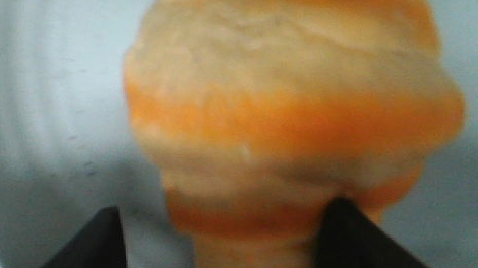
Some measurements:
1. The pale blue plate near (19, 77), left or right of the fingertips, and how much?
Left 5.9 centimeters.
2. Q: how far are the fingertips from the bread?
3.8 centimeters.
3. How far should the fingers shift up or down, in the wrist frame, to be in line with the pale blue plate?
Up 2.9 centimeters.
